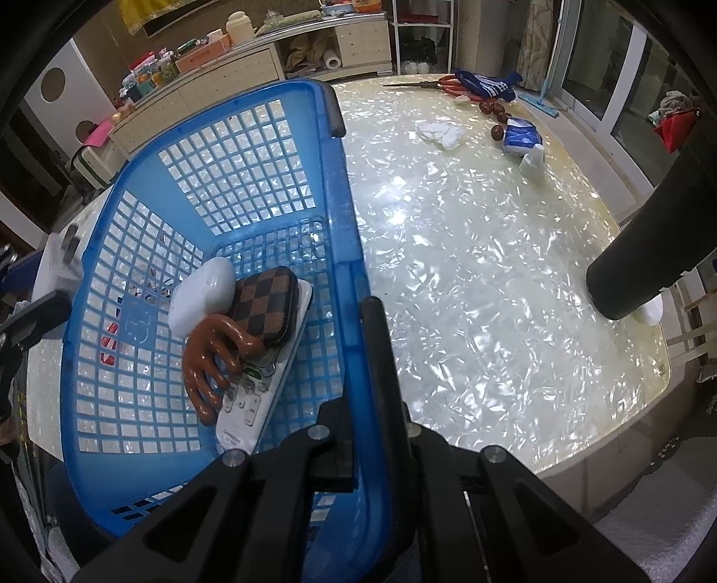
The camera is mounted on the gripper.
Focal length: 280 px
Input: Looking at this photo, what's the depth of pixel (x=371, y=182), in cm? Answer in JSON.
Output: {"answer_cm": 27.1}
Input: Looking at this photo, what's the depth of pixel (x=245, y=193), in cm? Answer in JSON.
Output: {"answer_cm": 23.1}
Input: Looking at this photo, what's the depth of pixel (x=525, y=441), in cm? Answer in JSON.
Output: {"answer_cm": 16.7}
Input: Looking at this photo, what's the depth of pixel (x=249, y=326), in cm? Answer in JSON.
Output: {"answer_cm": 17.6}
Input: Looking at this photo, what's the depth of pixel (x=434, y=305), in cm? Answer in JSON.
Output: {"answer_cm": 21.6}
Input: Looking at this photo, what's the depth of pixel (x=505, y=400), in cm? Answer in JSON.
Output: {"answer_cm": 18.2}
Input: What is the distance between the camera and pixel (x=387, y=87), in cm? Answer in JSON.
Output: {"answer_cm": 36.0}
Input: How far is pixel (x=505, y=400) away from pixel (x=387, y=87), in cm? Answer in JSON.
Output: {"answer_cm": 49.0}
